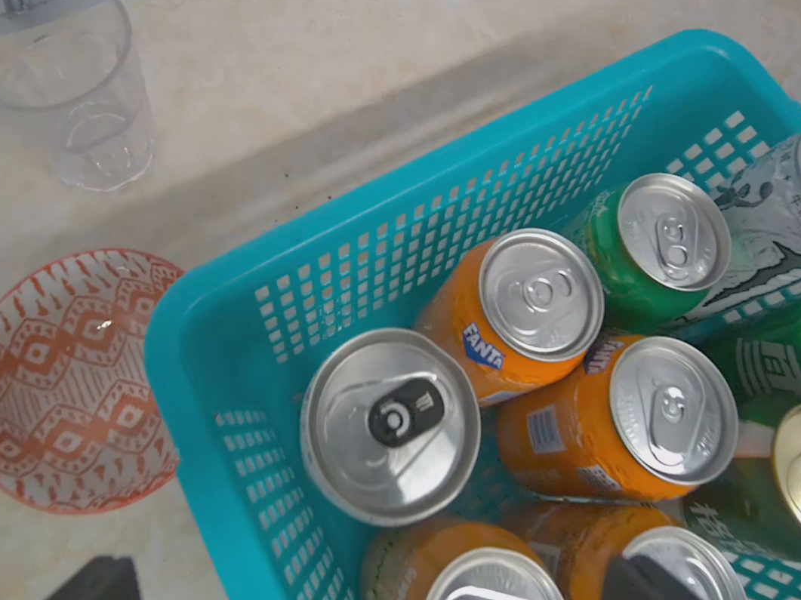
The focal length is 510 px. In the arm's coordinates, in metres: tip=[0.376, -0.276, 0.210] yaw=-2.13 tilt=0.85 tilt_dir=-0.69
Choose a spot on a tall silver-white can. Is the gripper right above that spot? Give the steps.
Tall silver-white can: pixel (390, 427)
Spot straight below the gripper: (308, 519)
Gap right in the image ~ 0.019 m
Gap up in the image ~ 0.028 m
Image right, in the arm's axes = (cos(yaw), sin(yaw)) = (cos(-2.13), sin(-2.13)) = (-0.531, -0.848)
Image up, in the arm's axes = (-sin(yaw), cos(yaw)) = (0.848, -0.531)
Move = gap right * image right + gap up * image up = 0.019 * (-0.531, -0.848) + 0.028 * (0.848, -0.531) = (0.014, -0.031) m
Goal = tip + move = (0.376, -0.276) + (0.014, -0.031) = (0.390, -0.307) m
Length of the move = sqrt(0.014**2 + (-0.031)**2) = 0.034 m
Lined up (within 0.02 m)? 0.034 >= 0.02, so no
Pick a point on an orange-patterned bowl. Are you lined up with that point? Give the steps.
Orange-patterned bowl: pixel (64, 383)
Spot straight below the gripper: (308, 519)
Gap right in the image ~ -0.128 m
Gap up in the image ~ 0.061 m
Image right, in the arm's axes = (cos(yaw), sin(yaw)) = (cos(-2.13), sin(-2.13)) = (-0.531, -0.848)
Image up, in the arm's axes = (-sin(yaw), cos(yaw)) = (0.848, -0.531)
Move = gap right * image right + gap up * image up = -0.128 * (-0.531, -0.848) + 0.061 * (0.848, -0.531) = (0.120, 0.076) m
Goal = tip + move = (0.376, -0.276) + (0.120, 0.076) = (0.496, -0.200) m
Length of the move = sqrt(0.120**2 + 0.076**2) = 0.142 m
Lined up (within 0.02 m)? 0.142 >= 0.02, so no
